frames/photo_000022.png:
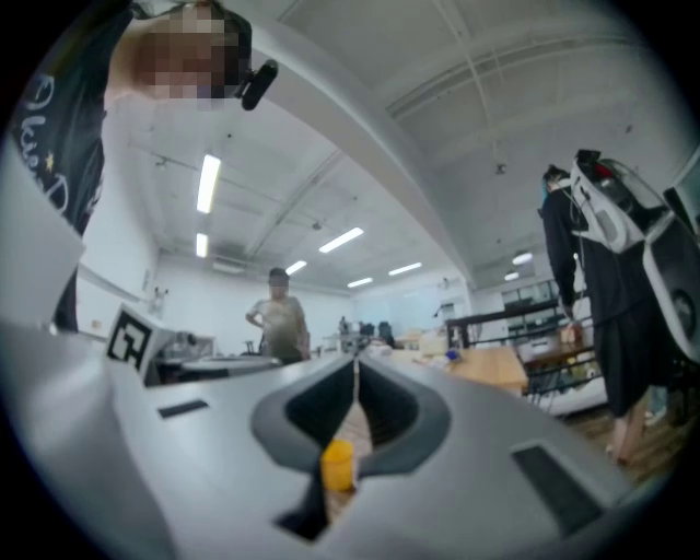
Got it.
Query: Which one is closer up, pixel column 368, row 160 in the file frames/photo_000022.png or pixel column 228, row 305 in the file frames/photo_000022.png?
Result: pixel column 368, row 160 in the file frames/photo_000022.png
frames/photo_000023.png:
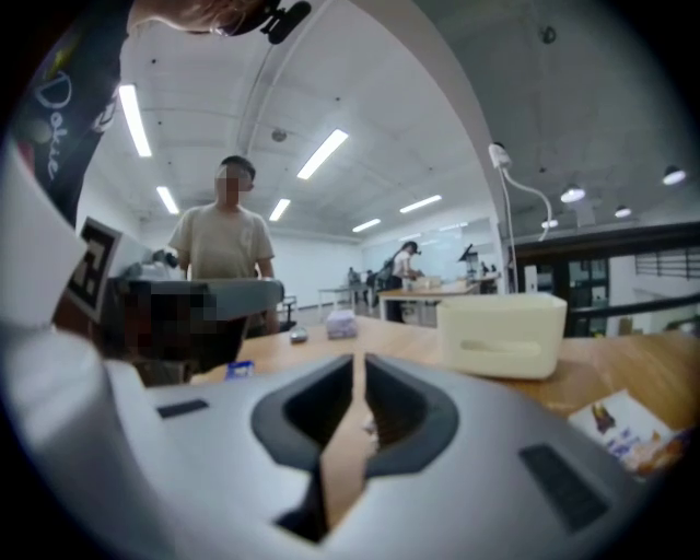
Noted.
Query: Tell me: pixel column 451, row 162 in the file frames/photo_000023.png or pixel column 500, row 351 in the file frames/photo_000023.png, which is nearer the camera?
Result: pixel column 500, row 351 in the file frames/photo_000023.png
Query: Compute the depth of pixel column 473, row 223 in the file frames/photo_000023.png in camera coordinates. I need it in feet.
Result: 13.4 feet
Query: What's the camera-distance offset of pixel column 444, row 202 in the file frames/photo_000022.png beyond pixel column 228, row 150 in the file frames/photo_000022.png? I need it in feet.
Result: 5.1 feet
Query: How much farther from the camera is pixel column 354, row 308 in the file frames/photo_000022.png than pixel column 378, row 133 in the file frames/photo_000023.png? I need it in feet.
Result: 16.5 feet
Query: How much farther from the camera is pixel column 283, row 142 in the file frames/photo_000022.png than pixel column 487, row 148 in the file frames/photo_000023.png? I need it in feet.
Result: 2.4 feet
